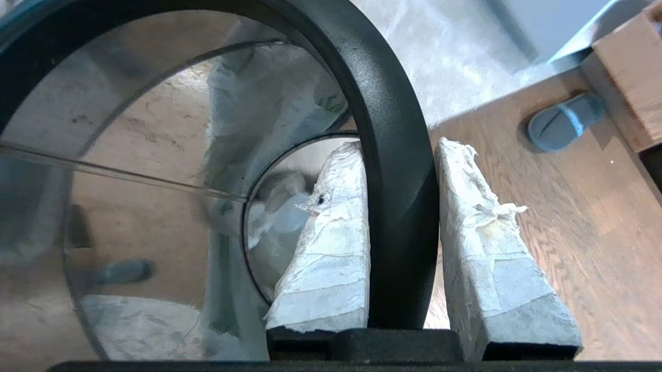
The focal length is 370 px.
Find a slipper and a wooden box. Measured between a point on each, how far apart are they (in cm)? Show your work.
Slipper: pixel (564, 129), depth ~ 93.7 cm
Wooden box: pixel (650, 80), depth ~ 91.6 cm
Difference across the image ~ 23.9 cm
Depth difference = 93.7 - 91.6 = 2.1 cm
Distance = sqrt(difference across the image**2 + depth difference**2) = sqrt(23.9**2 + 2.1**2) = 24.0 cm
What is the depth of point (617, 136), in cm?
101.6
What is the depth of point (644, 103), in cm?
94.0
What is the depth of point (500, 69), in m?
1.039
